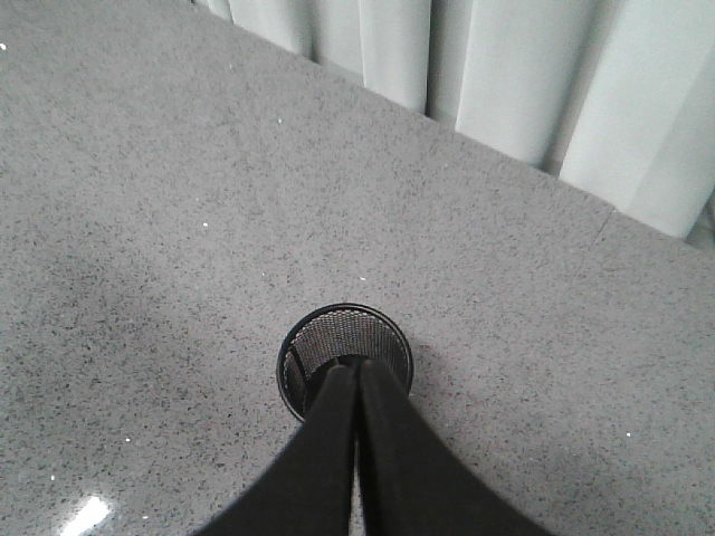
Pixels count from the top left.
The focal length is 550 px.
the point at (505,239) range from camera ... 508mm
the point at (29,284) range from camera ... 503mm
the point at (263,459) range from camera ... 418mm
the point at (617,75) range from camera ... 424mm
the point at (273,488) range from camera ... 70mm
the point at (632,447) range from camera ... 413mm
